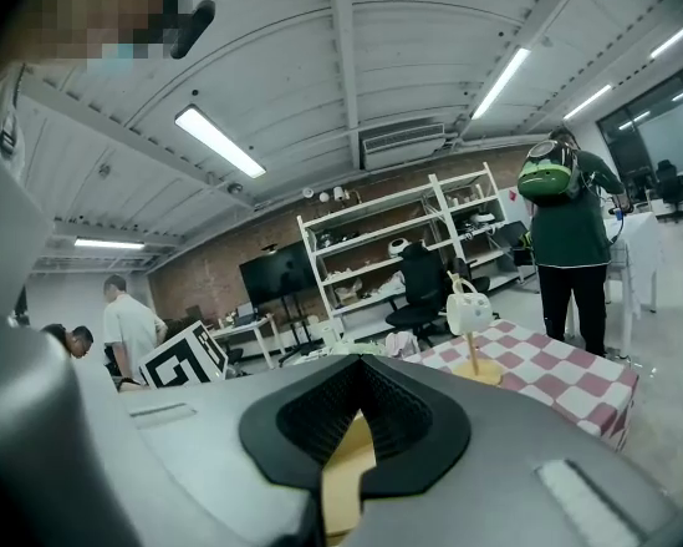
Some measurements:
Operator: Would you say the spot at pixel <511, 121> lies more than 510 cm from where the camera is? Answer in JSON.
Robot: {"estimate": false}
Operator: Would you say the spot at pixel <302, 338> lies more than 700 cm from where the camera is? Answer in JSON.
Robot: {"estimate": false}
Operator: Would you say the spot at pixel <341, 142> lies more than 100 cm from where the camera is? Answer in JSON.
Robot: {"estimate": true}
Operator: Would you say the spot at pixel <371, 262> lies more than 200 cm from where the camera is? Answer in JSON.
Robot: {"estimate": true}
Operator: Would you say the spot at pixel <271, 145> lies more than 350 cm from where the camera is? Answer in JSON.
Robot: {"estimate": false}
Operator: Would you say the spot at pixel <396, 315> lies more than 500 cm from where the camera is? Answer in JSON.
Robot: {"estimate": false}
